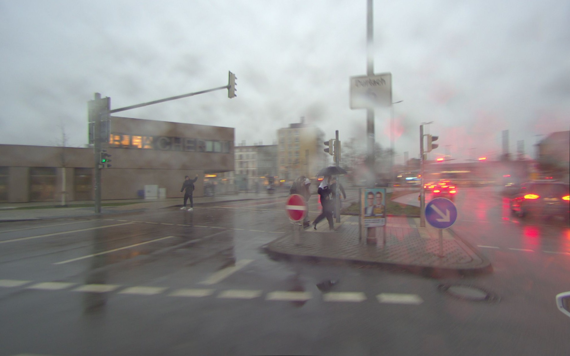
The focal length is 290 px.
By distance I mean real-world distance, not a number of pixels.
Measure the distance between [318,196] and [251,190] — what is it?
1509mm

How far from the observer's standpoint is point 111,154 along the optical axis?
27.1m

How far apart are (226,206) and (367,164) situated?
3.40 metres

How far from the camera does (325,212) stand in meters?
6.51

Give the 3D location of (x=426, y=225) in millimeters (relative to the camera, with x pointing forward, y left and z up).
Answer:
(5689, -2713, -845)

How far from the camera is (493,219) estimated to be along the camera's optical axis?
17.2 feet

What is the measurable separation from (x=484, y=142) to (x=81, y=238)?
30.3m

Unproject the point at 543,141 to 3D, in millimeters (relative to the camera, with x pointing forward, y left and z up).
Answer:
(30158, -26414, 3883)

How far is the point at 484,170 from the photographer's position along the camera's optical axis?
535 cm

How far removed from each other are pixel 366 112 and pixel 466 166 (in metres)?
2.45

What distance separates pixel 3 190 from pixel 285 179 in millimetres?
28358

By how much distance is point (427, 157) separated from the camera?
57.8 m

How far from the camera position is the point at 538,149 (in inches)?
1198

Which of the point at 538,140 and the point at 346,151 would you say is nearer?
the point at 346,151

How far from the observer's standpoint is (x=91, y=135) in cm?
1637

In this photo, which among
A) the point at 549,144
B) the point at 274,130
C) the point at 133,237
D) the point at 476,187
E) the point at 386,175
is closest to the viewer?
the point at 476,187

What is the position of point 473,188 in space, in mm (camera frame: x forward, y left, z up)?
(5395, -3438, -156)

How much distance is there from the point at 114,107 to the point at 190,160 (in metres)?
15.8

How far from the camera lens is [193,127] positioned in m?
31.1

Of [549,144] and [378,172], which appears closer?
[378,172]

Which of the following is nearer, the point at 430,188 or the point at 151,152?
the point at 430,188

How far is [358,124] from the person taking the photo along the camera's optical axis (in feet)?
23.0

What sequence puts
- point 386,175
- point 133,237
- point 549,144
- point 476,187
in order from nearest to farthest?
point 476,187
point 386,175
point 133,237
point 549,144
